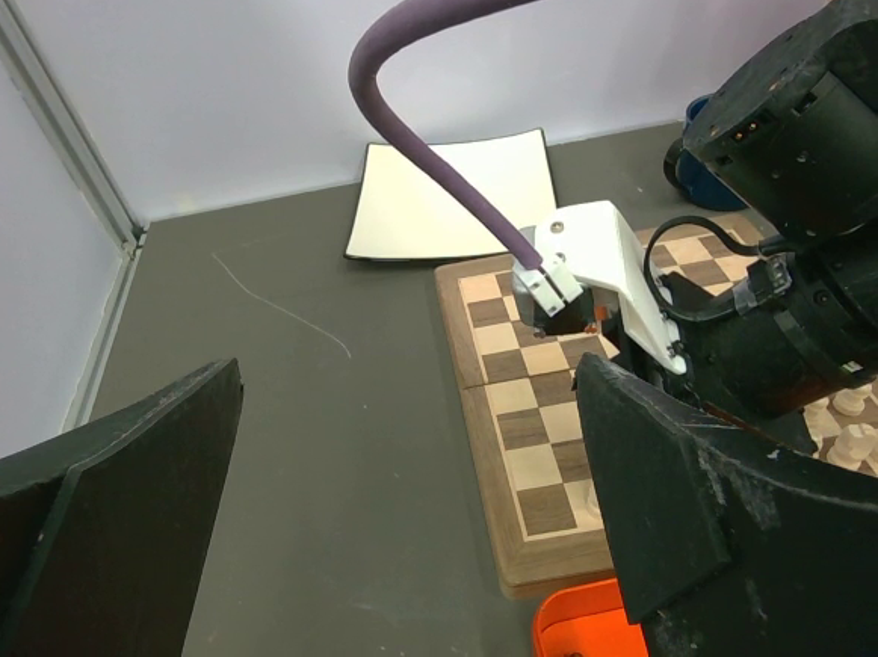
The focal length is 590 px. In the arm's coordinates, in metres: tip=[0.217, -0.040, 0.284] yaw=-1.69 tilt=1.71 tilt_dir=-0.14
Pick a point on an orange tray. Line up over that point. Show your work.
Orange tray: at (581, 619)
Going straight down, the gripper lands: below the picture
Error right in the picture ≈ 0.063 m
Error up in the picture ≈ 0.031 m
Picture right, in the arm's axes = (cos(yaw), sin(yaw)) = (cos(-1.69), sin(-1.69)) = (-0.119, -0.993)
Picture up, in the arm's axes = (-sin(yaw), cos(yaw)) = (0.993, -0.119)
Move = error right × picture right + error up × picture up = 0.063 × (-0.119, -0.993) + 0.031 × (0.993, -0.119) = (0.023, -0.066) m
Target = tip + move = (0.217, -0.040) + (0.023, -0.066) = (0.240, -0.106) m
Distance to move = √(0.023² + (-0.066)²) = 0.070 m
Lined up before the move (within 0.02 m)? 0.070 ≥ 0.02, so no
